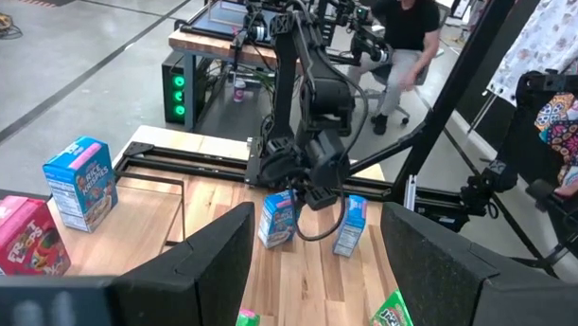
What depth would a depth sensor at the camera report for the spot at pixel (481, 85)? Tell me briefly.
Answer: The camera is 339 centimeters from the spot at pixel (481, 85).
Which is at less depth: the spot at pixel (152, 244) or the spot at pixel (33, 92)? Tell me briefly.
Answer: Closer: the spot at pixel (152, 244)
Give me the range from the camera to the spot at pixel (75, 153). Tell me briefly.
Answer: Close to 41 centimeters.
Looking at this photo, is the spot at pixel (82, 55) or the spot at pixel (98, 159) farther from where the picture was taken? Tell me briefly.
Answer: I'd go with the spot at pixel (82, 55).
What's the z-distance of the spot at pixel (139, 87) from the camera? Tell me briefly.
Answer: The spot at pixel (139, 87) sits about 281 centimeters away.
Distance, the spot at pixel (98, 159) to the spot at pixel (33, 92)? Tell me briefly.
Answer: Looks like 272 centimeters.
